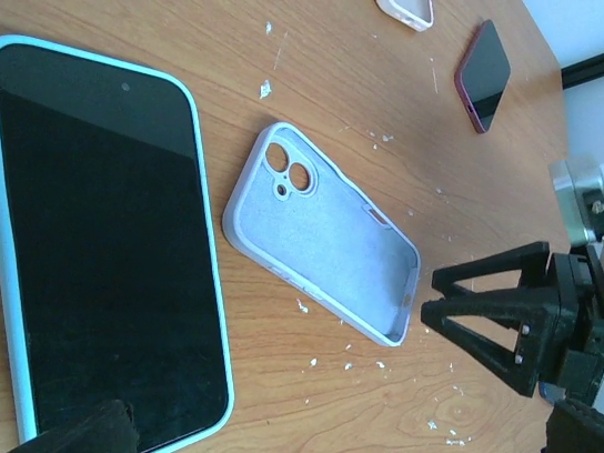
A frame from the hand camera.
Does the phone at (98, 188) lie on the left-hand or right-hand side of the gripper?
left
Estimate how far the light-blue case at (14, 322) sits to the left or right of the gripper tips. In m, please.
left by 0.099 m
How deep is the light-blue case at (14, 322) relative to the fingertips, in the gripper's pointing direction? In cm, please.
approximately 3.9 cm
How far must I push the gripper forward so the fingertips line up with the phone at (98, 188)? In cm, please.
approximately 7.9 cm
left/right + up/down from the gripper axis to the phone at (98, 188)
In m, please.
left by 0.086 m, up by 0.033 m
